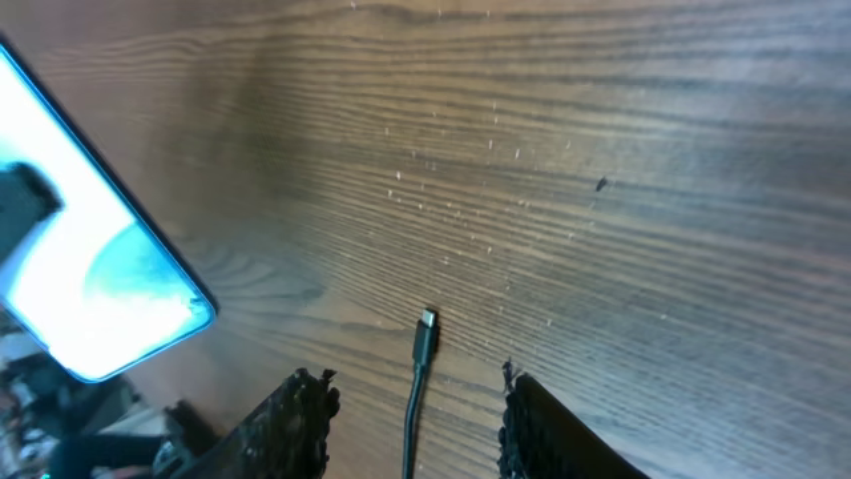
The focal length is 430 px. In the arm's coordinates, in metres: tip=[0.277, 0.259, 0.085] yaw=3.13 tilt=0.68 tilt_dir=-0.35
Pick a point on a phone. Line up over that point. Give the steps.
Phone: at (104, 293)
Spot straight below the gripper: (570, 287)
Gap right in the picture ≈ -0.170 m
Gap up in the picture ≈ -0.011 m
Picture right, in the arm's axes = (cos(yaw), sin(yaw)) = (cos(3.13), sin(3.13)) = (-1.000, 0.012)
Picture up, in the arm's axes = (-sin(yaw), cos(yaw)) = (-0.012, -1.000)
Move = gap right * picture right + gap up * picture up = -0.170 * (-1.000, 0.012) + (-0.011) * (-0.012, -1.000) = (0.170, 0.009) m
Target = tip + move = (0.277, 0.259) + (0.170, 0.009) = (0.447, 0.268) m
Length of the move = sqrt(0.170^2 + 0.009^2) = 0.170 m
Lined up to begin with (within 0.02 m)? 0.170 >= 0.02, so no
